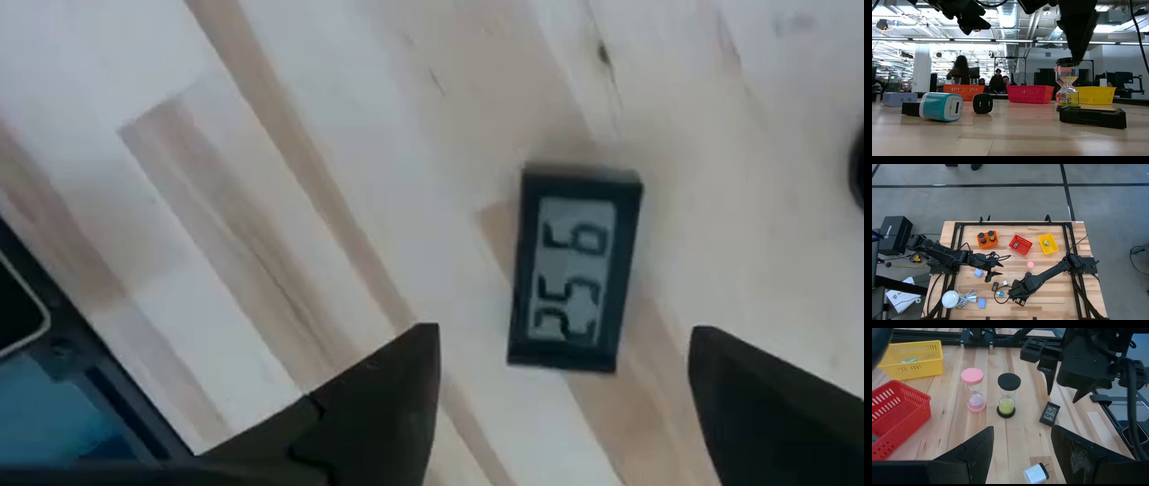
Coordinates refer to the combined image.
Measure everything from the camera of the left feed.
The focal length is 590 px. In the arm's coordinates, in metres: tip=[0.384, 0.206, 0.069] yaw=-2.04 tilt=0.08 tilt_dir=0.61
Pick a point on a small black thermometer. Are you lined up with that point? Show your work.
Small black thermometer: pixel (577, 291)
Spot straight below the gripper: (564, 244)
Offset right in the image ~ 0.004 m
Offset up in the image ~ -0.015 m
Image right, in the arm's axes = (cos(yaw), sin(yaw)) = (cos(-2.04), sin(-2.04)) = (-0.452, -0.892)
Image up, in the arm's axes = (-sin(yaw), cos(yaw)) = (0.892, -0.452)
Move = offset right * image right + offset up * image up = 0.004 * (-0.452, -0.892) + (-0.015) * (0.892, -0.452) = (-0.015, 0.003) m
Goal = tip + move = (0.384, 0.206) + (-0.015, 0.003) = (0.369, 0.209) m
Length of the move = sqrt((-0.015)**2 + 0.003**2) = 0.015 m
Lined up (within 0.02 m)? 0.015 < 0.02, so yes
